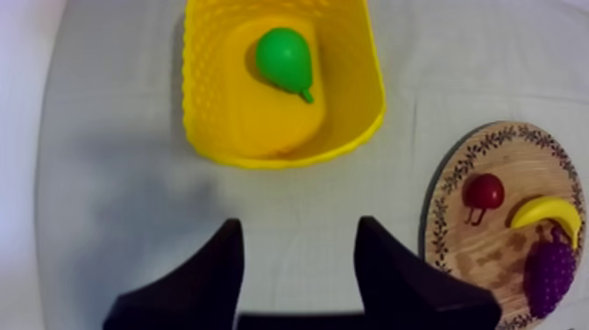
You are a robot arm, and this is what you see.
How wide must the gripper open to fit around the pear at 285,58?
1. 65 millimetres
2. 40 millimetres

1.

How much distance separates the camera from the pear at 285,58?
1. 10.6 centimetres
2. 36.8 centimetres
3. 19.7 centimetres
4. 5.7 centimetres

2.

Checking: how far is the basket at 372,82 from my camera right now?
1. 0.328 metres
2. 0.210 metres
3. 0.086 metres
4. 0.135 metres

1.

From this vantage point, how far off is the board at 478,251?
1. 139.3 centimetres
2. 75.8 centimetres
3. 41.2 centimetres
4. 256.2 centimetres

3.

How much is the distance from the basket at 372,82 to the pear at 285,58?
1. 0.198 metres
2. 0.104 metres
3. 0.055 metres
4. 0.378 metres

2.

